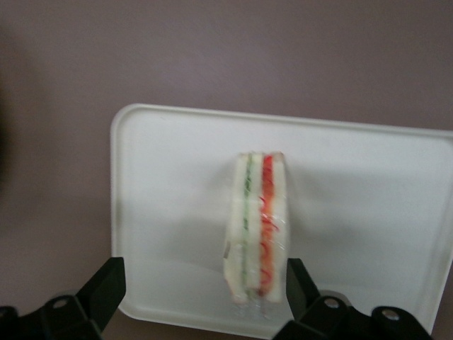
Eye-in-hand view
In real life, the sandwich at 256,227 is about fourteen centimetres long.
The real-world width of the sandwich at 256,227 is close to six centimetres.
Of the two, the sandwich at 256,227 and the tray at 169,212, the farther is the tray.
